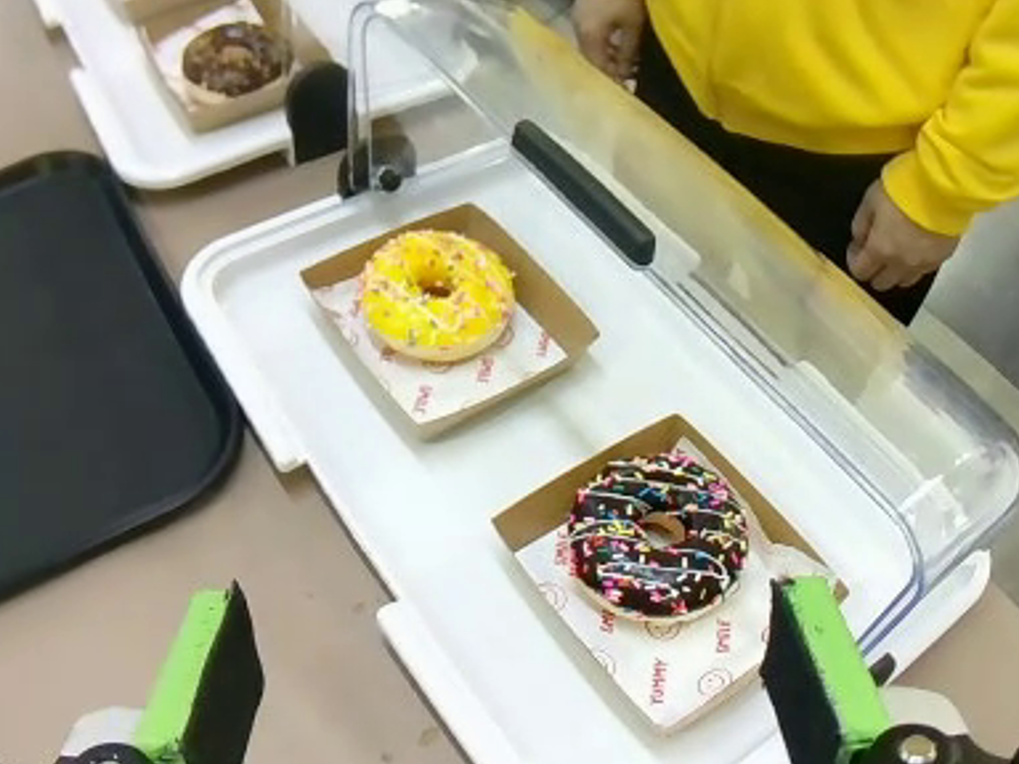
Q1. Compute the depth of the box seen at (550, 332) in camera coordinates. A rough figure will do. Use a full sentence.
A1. From the viewpoint of this photo, the box seen at (550, 332) is 60 centimetres away.

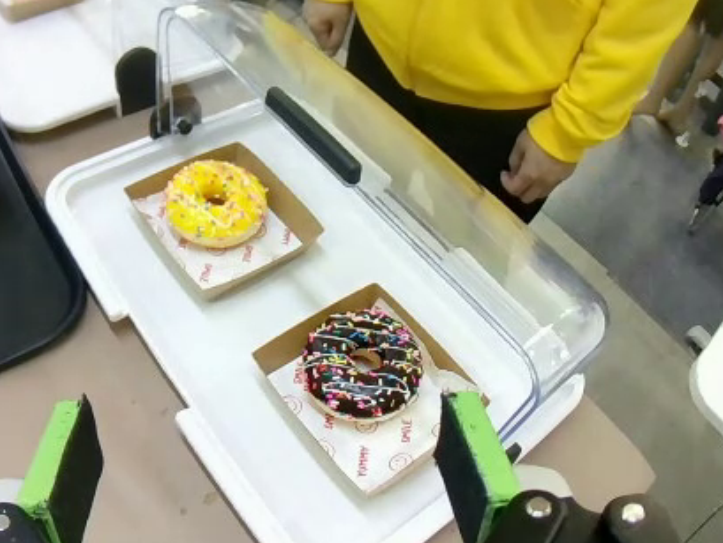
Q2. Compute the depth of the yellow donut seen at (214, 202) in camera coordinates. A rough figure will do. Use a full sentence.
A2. From the viewpoint of this photo, the yellow donut seen at (214, 202) is 58 centimetres away.

